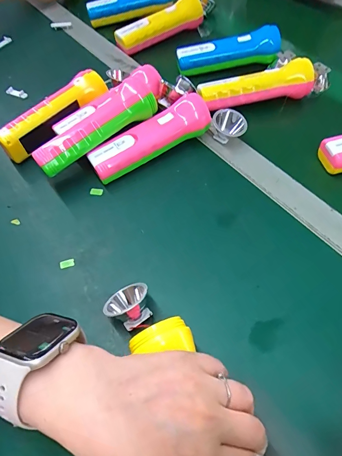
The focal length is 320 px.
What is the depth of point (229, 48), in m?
0.456
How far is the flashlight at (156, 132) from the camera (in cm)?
39.6
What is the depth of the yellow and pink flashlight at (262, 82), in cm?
44.0
